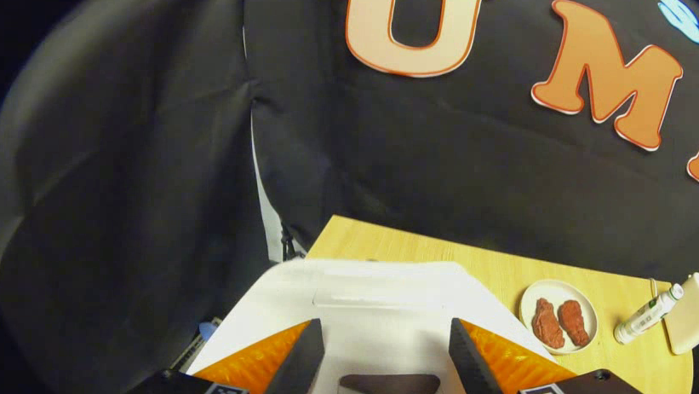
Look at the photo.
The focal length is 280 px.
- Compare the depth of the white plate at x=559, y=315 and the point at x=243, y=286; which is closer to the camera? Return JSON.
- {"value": "white plate at x=559, y=315"}
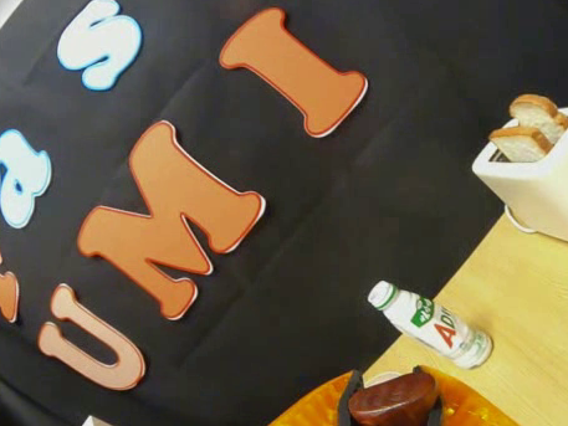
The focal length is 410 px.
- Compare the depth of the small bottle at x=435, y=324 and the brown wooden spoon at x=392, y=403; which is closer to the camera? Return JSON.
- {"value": "brown wooden spoon"}
